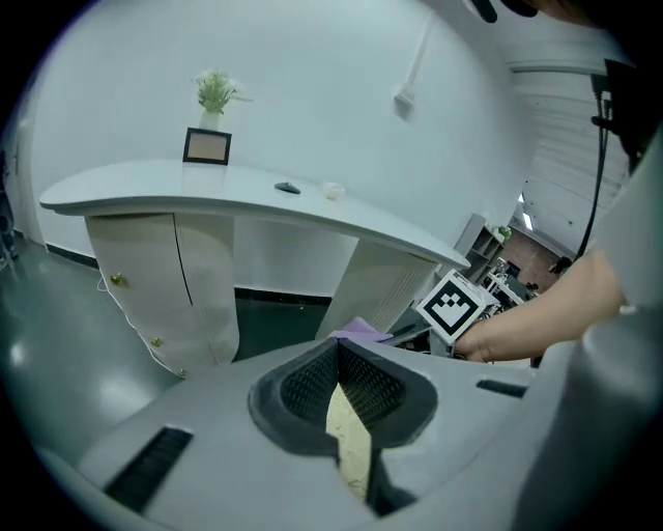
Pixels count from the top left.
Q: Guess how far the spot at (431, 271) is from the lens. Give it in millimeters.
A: About 423 millimeters.
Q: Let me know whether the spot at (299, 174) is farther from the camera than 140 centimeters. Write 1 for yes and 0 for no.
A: 0
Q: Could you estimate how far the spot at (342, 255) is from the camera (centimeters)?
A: About 91.1 centimeters.
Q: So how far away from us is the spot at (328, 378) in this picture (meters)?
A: About 0.092 meters.
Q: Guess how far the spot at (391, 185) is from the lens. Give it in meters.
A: About 0.737 meters.
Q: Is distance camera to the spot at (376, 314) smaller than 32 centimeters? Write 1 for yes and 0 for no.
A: 0
